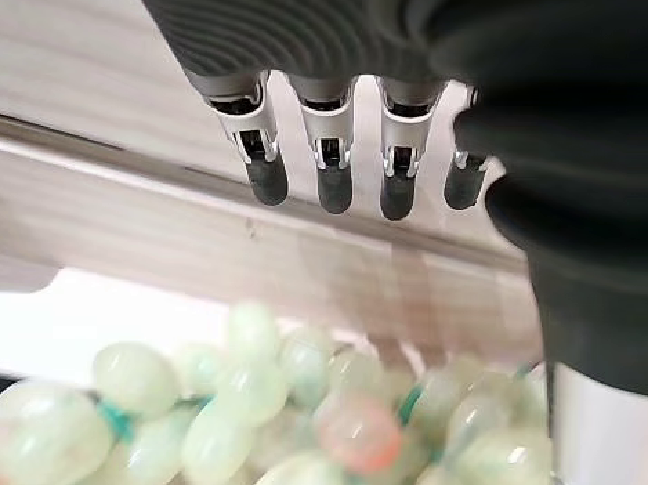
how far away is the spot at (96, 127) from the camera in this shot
19.4 centimetres

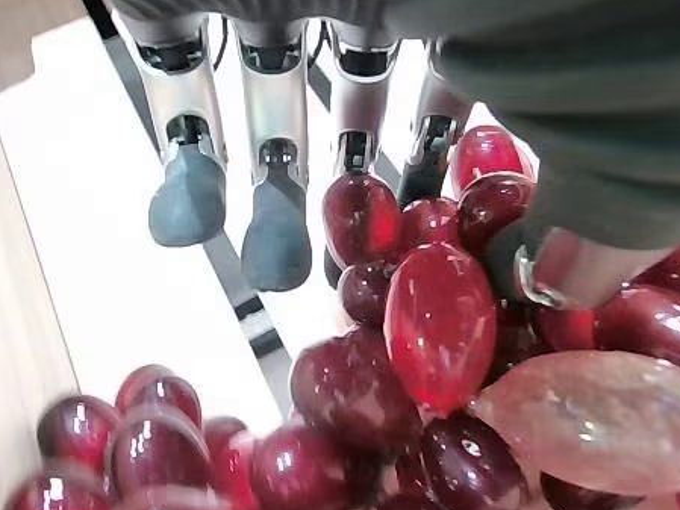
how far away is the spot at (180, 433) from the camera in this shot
10.7 centimetres

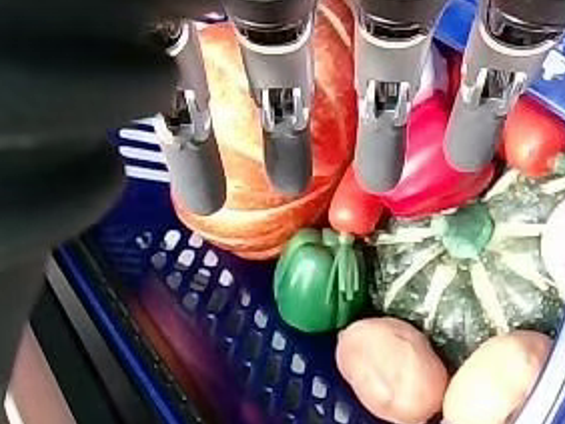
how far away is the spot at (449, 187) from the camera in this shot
43.7 centimetres

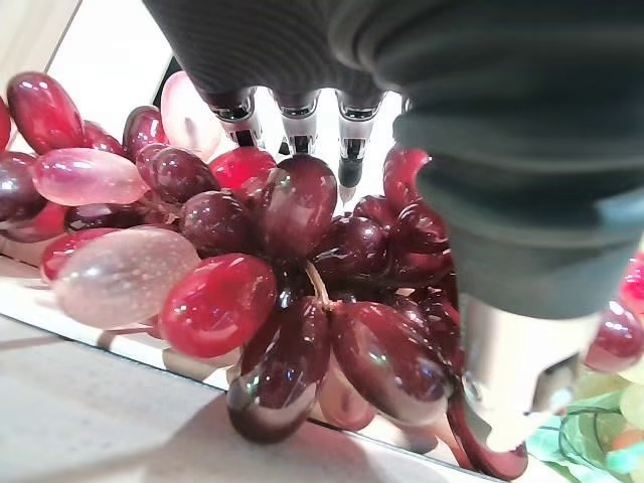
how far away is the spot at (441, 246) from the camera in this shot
10.4 centimetres

